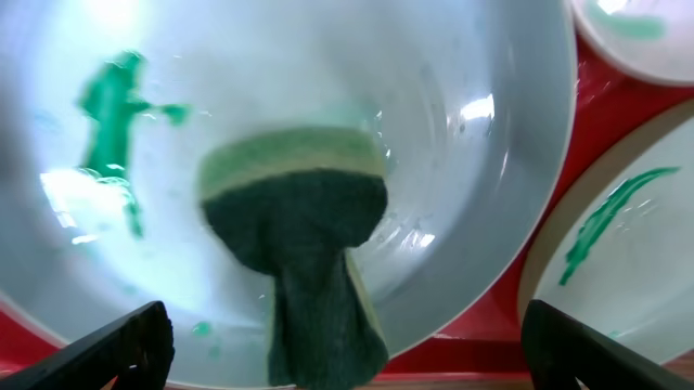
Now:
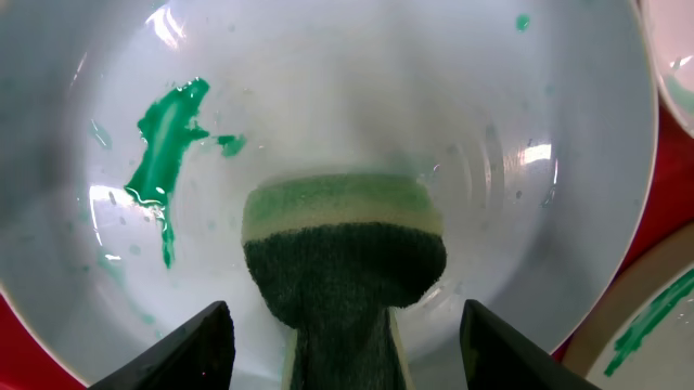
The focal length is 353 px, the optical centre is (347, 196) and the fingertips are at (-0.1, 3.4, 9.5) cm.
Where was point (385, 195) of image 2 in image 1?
[325, 143]
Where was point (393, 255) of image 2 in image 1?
[338, 198]
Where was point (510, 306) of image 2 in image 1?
[465, 235]
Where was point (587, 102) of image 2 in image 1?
[513, 32]
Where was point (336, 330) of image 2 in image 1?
[297, 273]
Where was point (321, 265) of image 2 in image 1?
[273, 214]
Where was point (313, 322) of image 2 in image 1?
[280, 267]
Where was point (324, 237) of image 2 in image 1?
[271, 187]
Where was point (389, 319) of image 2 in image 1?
[346, 258]
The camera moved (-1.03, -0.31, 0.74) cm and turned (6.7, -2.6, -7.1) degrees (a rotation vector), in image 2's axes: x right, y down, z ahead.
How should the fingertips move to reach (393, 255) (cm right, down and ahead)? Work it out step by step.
In image 1: (338, 198)
Lens distortion: small
Corrected for the turn = (338, 198) rotated by (-6.7, 2.6, 7.1) degrees = (351, 239)
Parallax in x = 351 − 393 = -42 px
Pixels from centre = 351 − 347 = 4 px
Depth = (focal length × move right − pixels from centre × move ahead) ÷ parallax = (353 × (-1.03) − 4 × 0.74) ÷ (-42) = (-363.59 − 2.96) ÷ (-42) = -366.55 ÷ (-42) = 8.7 cm
Right of the camera = (x − centre x) × depth ÷ focal length = (393 − 347) × 8.7 ÷ 353 = 1.1 cm
Down from the camera = (y − centre y) × depth ÷ focal length = (255 − 196) × 8.7 ÷ 353 = 1.5 cm
From the fingertips = (right, down, depth) − fingertips = (1.1, 1.5, 8.7) − (-0.1, 3.4, 9.5) = (1.2, -1.9, -0.8) cm
If I closed now, would that point be between the fingertips? no
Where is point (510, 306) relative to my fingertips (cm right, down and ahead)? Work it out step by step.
In image 1: (465, 235)
Lens distortion: small
Corrected for the turn = (465, 235) rotated by (-6.7, 2.6, 7.1) degrees = (477, 294)
Parallax in x = 477 − 510 = -33 px
Pixels from centre = 477 − 347 = 130 px
Depth = (focal length × move right − pixels from centre × move ahead) ÷ parallax = (353 × (-1.03) − 130 × 0.74) ÷ (-33) = (-363.59 − 96.2) ÷ (-33) = -459.79 ÷ (-33) = 13.9 cm
Right of the camera = (x − centre x) × depth ÷ focal length = (510 − 347) × 13.9 ÷ 353 = 6.4 cm
Down from the camera = (y − centre y) × depth ÷ focal length = (306 − 196) × 13.9 ÷ 353 = 4.3 cm
From the fingertips = (right, down, depth) − fingertips = (6.4, 4.3, 13.9) − (-0.1, 3.4, 9.5) = (6.5, 0.9, 4.4) cm
If I closed now, would that point be between the fingertips? no
